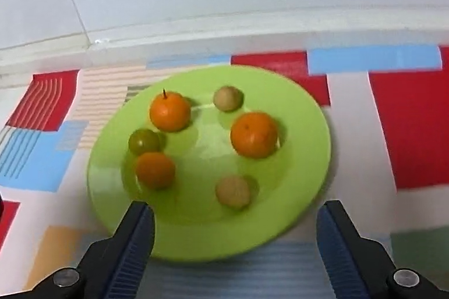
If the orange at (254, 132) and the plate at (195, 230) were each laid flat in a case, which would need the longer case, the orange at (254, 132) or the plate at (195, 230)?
the plate
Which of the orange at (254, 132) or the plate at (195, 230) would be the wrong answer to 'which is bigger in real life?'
the orange
